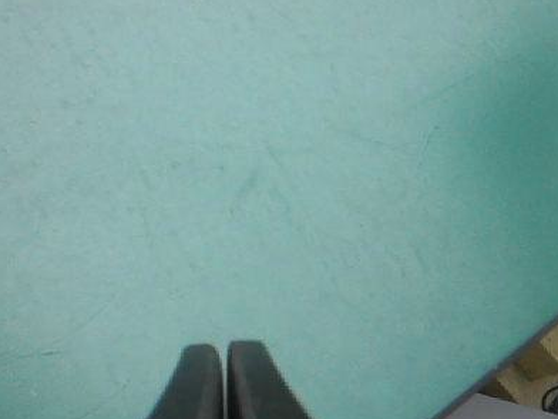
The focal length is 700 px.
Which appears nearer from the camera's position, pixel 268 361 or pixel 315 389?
pixel 268 361

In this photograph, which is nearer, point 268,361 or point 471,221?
point 268,361

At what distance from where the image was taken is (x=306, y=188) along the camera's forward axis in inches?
10.58

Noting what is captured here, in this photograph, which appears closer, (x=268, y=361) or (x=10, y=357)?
(x=268, y=361)

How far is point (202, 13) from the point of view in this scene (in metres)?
0.28

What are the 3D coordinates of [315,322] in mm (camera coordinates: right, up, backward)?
(13, -40, -251)

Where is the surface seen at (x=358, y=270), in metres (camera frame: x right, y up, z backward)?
(0.029, -0.022, -0.263)

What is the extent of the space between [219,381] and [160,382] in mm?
135

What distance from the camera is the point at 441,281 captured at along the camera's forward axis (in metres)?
0.27

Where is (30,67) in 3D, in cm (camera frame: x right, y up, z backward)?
(-9.1, 5.2, -25.3)

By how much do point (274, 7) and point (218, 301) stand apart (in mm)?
129

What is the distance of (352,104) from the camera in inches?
11.36

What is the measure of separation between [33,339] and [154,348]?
39 mm

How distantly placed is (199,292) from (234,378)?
5.63 inches

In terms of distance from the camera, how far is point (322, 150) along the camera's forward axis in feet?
0.91

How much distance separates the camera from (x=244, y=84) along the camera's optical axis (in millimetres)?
277

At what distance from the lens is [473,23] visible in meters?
0.32

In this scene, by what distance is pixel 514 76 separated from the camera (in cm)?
31.8

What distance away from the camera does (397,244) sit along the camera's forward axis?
0.891 ft

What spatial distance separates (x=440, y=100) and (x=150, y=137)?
12.4 cm

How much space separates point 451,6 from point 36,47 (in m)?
0.18
